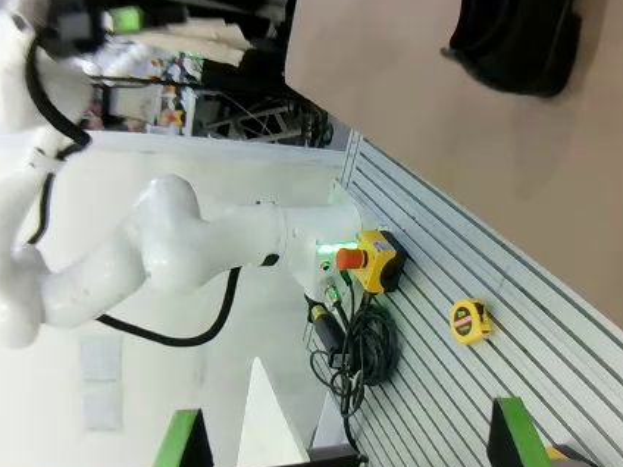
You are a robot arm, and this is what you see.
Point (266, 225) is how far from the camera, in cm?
93.0
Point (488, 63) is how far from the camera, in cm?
35.8
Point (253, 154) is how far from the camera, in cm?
206.2
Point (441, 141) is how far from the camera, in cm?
54.7
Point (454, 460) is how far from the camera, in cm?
71.0
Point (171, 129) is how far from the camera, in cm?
332.7
